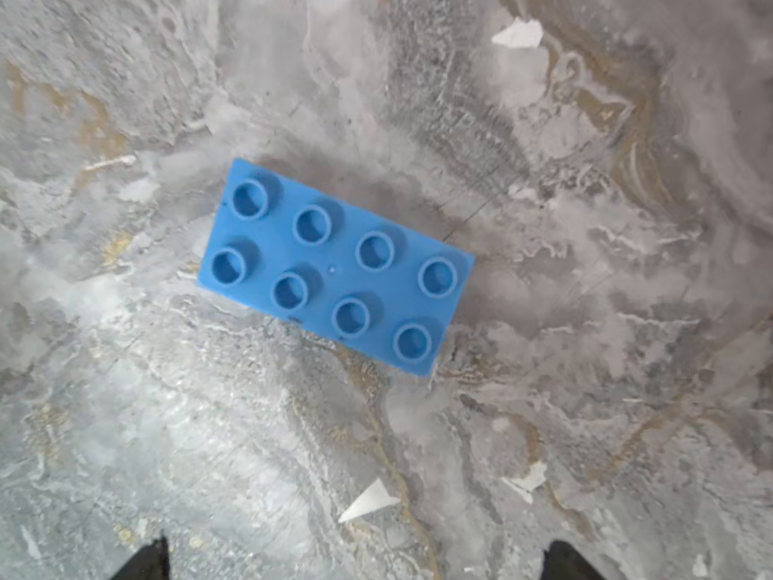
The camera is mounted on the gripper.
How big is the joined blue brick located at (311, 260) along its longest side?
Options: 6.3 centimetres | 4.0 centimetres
6.3 centimetres

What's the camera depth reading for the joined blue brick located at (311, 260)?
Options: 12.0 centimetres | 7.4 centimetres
12.0 centimetres

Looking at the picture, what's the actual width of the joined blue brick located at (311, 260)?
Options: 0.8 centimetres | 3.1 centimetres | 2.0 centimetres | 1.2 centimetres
3.1 centimetres

